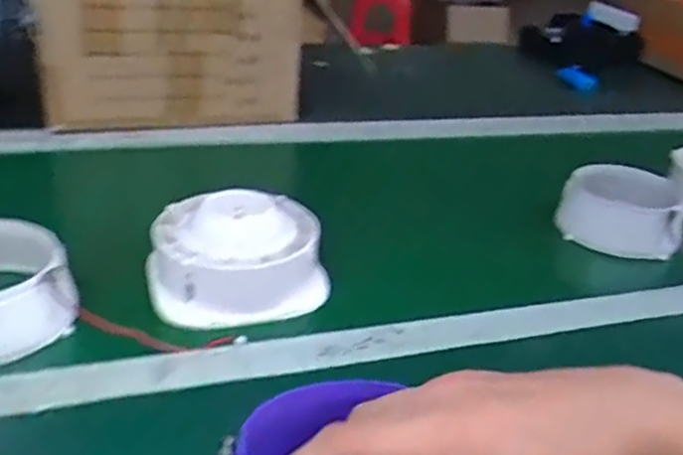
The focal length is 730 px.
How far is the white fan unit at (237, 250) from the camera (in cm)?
59.5
